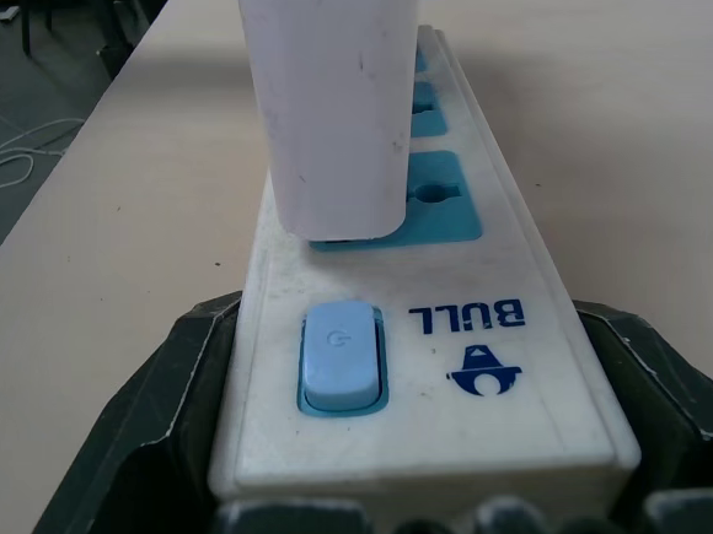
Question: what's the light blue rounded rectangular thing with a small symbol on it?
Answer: a power switch

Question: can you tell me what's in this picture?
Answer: a white bull power strip with blue sockets and a white plug-in adapter sits on a pale table, with dark gripper fingers on either side of its near end.

Question: Which is the closer of the two, the spot at [82, 168] or the power strip at [489, 325]? Tell me briefly.
Answer: The power strip at [489, 325] is nearer the lens.

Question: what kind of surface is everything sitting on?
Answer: a pale beige tabletop

Question: Which of these two is further from the camera: the spot at [393, 239], the spot at [352, 22]? Tell me briefly.
Answer: Probably the spot at [393, 239].

Question: Quick check: how far is the spot at [82, 168] from the spot at [352, 22]? Tell me briefly.
Answer: approx 0.172 m

Question: Would you say the spot at [453, 470] sits under 0.03 m away from the camera?
Answer: no

